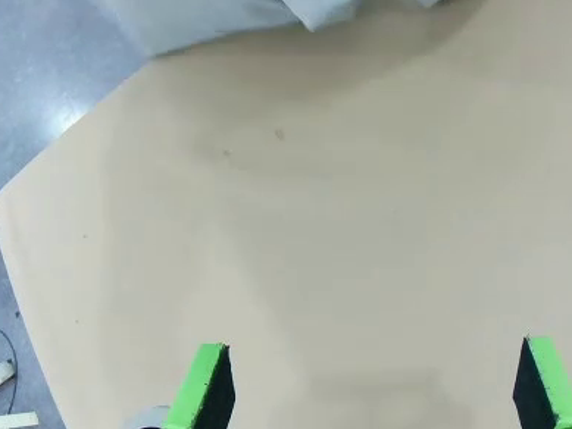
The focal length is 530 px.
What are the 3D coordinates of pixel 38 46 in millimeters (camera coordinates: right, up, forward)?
(-1035, 691, 1978)

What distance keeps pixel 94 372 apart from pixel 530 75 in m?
0.527

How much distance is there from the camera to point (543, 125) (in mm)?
430

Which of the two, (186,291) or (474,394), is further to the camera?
(186,291)

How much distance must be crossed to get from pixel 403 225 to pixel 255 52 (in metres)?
0.244

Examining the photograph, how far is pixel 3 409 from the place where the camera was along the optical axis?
1628 mm

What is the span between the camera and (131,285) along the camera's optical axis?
533 mm

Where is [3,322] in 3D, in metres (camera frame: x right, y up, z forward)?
(-1.013, -0.402, 1.707)

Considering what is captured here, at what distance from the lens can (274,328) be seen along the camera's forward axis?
1.553ft

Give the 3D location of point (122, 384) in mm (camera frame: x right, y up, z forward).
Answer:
(-167, -176, 512)

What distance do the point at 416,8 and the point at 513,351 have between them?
0.339 meters

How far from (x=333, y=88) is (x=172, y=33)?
0.190 m

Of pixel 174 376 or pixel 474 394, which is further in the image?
pixel 174 376

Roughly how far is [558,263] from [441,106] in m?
0.176

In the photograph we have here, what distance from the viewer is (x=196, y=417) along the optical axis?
0.104 metres

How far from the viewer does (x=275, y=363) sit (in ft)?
1.527

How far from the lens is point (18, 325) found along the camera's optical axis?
1.678 meters

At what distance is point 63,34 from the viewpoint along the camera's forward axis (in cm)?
194.0

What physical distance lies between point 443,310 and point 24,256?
1.574ft

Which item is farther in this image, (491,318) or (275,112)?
(275,112)

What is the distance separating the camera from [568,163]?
1.364 feet
